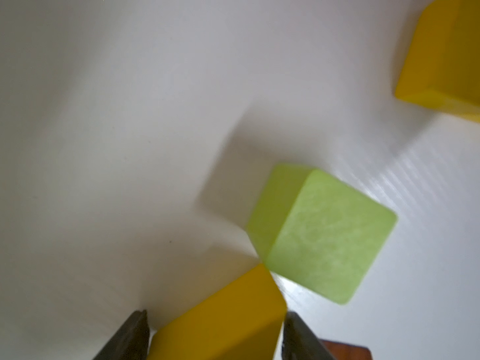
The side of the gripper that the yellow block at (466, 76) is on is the right.
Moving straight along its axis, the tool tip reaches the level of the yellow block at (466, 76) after 1.1cm.
